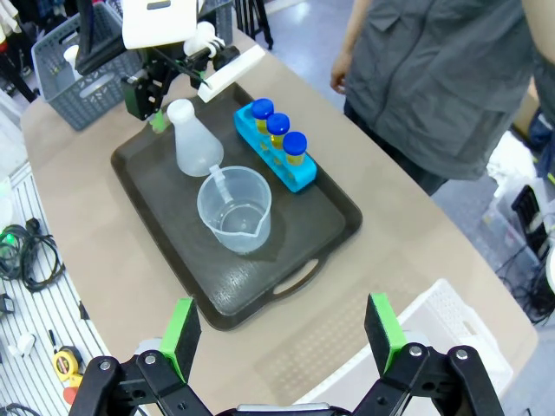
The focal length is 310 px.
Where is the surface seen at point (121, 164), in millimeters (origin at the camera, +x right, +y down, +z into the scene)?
(-295, -94, 540)

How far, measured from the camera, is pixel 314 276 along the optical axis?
43.7cm

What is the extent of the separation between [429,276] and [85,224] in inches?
24.21

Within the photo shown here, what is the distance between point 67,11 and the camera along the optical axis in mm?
1155

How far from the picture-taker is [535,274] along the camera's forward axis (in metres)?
1.214

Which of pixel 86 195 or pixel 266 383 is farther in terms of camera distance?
pixel 86 195

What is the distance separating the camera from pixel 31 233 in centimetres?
61.8

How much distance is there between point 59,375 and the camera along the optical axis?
490 mm

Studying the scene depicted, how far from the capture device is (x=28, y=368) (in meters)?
0.522

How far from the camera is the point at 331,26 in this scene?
1.983 meters

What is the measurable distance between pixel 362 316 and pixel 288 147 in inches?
10.78

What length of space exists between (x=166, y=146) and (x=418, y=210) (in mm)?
474

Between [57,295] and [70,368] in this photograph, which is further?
[57,295]

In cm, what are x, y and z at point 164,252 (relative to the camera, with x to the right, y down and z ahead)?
(-17.5, 5.9, 46.0)

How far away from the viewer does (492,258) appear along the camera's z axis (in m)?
1.347

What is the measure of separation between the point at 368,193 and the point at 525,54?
1.169 feet

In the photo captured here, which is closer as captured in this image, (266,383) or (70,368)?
(266,383)

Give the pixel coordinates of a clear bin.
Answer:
(416, 334)
